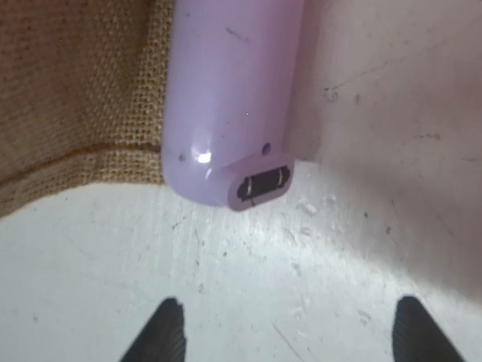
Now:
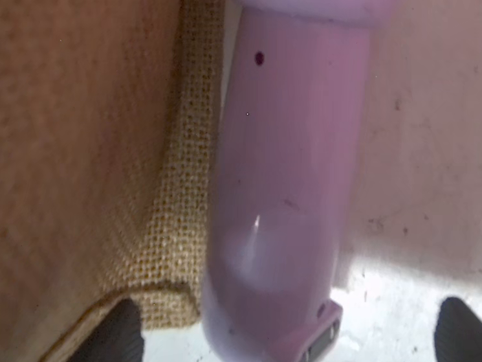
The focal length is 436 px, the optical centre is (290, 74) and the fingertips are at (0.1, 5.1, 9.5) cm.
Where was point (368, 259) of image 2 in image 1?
[322, 127]
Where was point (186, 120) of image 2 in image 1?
out of view
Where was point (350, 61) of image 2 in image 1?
out of view
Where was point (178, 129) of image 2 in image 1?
[159, 9]
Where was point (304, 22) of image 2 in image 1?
out of view
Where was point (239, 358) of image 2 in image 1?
[189, 184]
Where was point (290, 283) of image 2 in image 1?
[234, 114]
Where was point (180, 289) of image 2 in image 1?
[158, 149]
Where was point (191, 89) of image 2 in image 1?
out of view
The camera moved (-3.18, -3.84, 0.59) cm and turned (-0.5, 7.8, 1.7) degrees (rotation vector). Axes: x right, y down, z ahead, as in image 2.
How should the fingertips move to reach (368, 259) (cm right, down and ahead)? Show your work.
In image 1: (322, 127)
Lens distortion: small
Corrected for the turn = (322, 127) rotated by (0.5, -7.8, -1.7) degrees = (264, 123)
Disparity in y = 123 - 259 = -136 px
Pixels from centre = 123 - 74 = 49 px
Depth = (focal length · move down - pixels from centre · move ahead) / disparity = (436 · (-3.84) - 49 · 0.59) / (-136) = (-1674.24 - 28.91) / (-136) = -1703.15 / (-136) = 12.5 cm
Right of the camera ≈ 2.2 cm
Down from the camera ≈ 5.0 cm
From the fingertips = (right, down, depth) - fingertips = (2.2, 5.0, 12.5) - (0.1, 5.1, 9.5) = (2.1, -0.1, 3.0) cm
If I closed now, would that point be between the fingertips? no
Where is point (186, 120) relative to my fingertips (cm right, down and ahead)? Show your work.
In image 1: out of view, so can't triangulate
Depth ≈ 13.5 cm
Right of the camera = (x - centre x) · depth / focal length = (186 - 290) · 13.5 / 436 = -3.2 cm
Down from the camera = (y - centre y) · depth / focal length = (120 - 74) · 13.5 / 436 = 1.4 cm
From the fingertips = (right, down, depth) - fingertips = (-3.2, 1.4, 13.5) - (0.1, 5.1, 9.5) = (-3.3, -3.7, 4.0) cm
If I closed now, would that point be between the fingertips? no
